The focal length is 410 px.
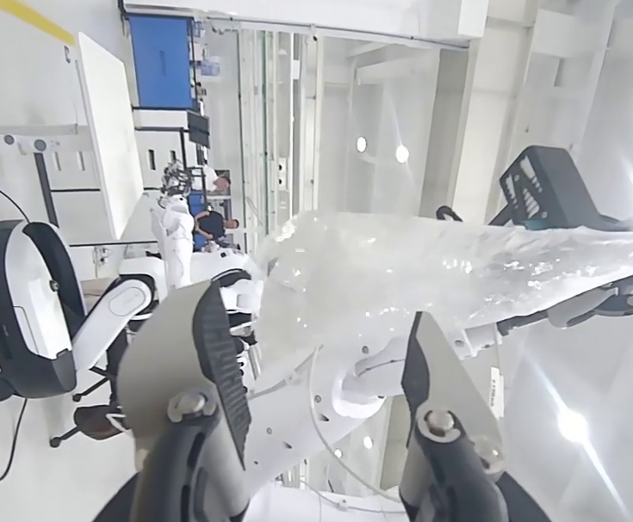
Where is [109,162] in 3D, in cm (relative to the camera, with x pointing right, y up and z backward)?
(-66.3, 31.6, -136.7)

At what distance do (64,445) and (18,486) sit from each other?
59.9cm

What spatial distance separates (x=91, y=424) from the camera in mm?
2263

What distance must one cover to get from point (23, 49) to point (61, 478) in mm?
2427

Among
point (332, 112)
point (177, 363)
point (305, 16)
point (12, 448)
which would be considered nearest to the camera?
point (177, 363)

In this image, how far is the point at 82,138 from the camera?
132.6 cm

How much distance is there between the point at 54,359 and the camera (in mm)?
1531

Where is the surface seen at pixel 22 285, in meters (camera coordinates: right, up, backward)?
(-1.028, -0.084, -1.423)

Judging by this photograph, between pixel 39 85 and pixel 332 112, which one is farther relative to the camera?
pixel 332 112

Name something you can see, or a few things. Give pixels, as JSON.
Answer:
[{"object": "wrap", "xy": [449, 271]}]

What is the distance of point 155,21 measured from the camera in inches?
220.72

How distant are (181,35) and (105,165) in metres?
5.243

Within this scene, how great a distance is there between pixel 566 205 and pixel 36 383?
6.153ft

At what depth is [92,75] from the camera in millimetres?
1263

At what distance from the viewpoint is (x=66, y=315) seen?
1.713 meters

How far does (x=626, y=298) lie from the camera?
0.287 m

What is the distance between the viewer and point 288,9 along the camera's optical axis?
5400 mm

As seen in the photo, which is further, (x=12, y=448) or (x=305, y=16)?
(x=305, y=16)
